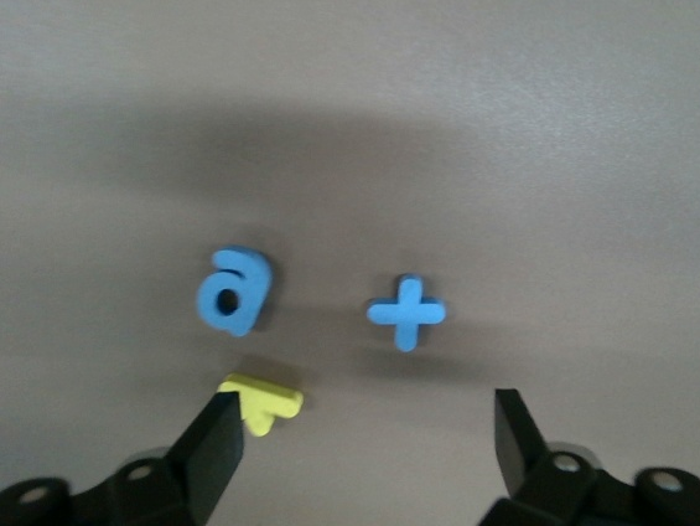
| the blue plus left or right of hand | right |
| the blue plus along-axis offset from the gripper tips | 2.7 cm |
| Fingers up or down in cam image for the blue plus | up |
